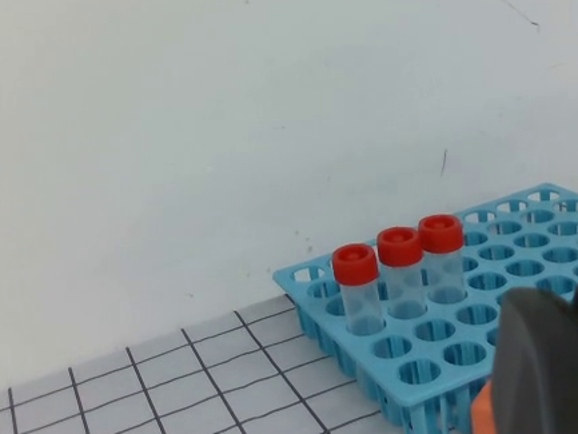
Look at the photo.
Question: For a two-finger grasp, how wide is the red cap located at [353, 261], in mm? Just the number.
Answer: 27

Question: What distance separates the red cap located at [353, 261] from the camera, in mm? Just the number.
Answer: 502

